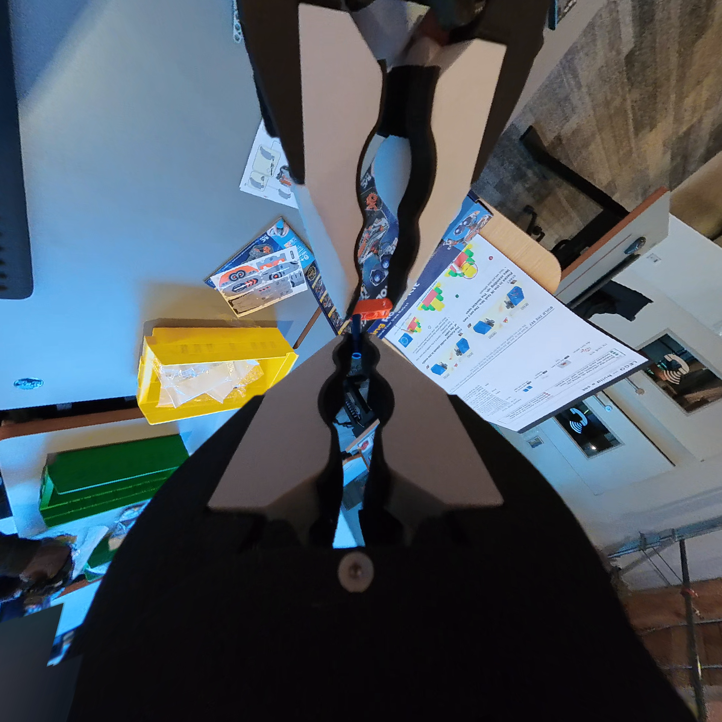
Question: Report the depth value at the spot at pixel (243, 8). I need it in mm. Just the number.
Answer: 74

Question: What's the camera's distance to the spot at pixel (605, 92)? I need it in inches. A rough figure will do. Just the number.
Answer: 65

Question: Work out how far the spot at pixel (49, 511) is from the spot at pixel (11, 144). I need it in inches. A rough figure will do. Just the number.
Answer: 35

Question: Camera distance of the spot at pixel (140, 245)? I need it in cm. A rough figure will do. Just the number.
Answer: 46

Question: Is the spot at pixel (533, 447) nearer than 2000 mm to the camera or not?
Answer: No.

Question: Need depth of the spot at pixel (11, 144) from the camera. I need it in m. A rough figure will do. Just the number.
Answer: 0.31

